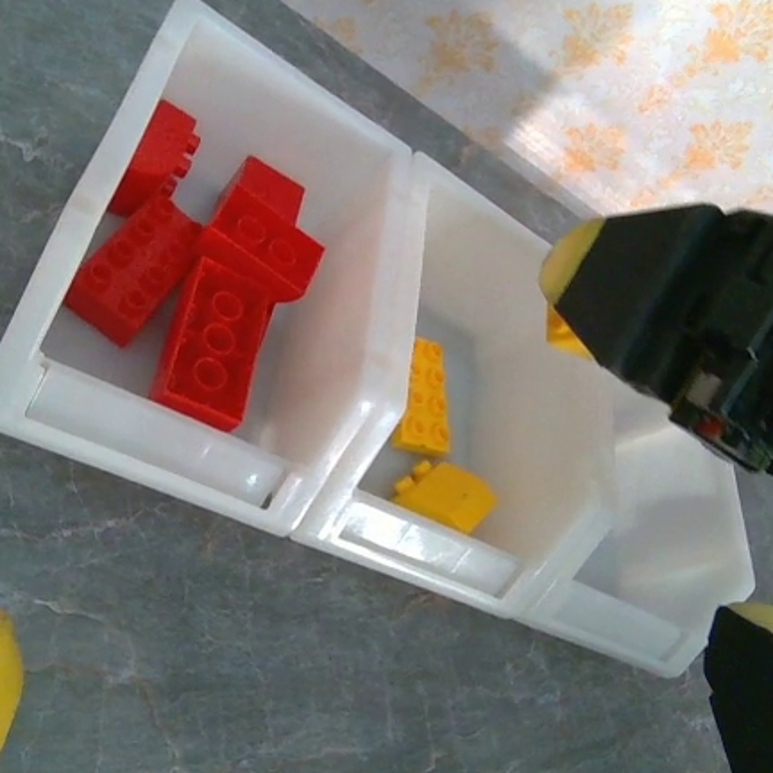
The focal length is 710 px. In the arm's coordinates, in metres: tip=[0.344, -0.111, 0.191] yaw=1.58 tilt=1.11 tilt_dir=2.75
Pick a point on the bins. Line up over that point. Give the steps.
Bins: at (385, 292)
Where the gripper would land: (16, 720)
Gap right in the picture ≈ 0.085 m
Gap up in the picture ≈ 0.153 m
Picture right, in the arm's axes = (cos(yaw), sin(yaw)) = (cos(1.58), sin(1.58)) = (-0.009, 1.000)
Picture up, in the arm's axes = (-sin(yaw), cos(yaw)) = (-1.000, -0.009)
Move = gap right × picture right + gap up × picture up = 0.085 × (-0.009, 1.000) + 0.153 × (-1.000, -0.009) = (-0.154, 0.084) m
Goal = tip + move = (0.344, -0.111) + (-0.154, 0.084) = (0.190, -0.027) m
Distance to move = √((-0.154)² + 0.084²) = 0.175 m
Lined up already (within 0.02 m)? 0.175 ≥ 0.02, so no
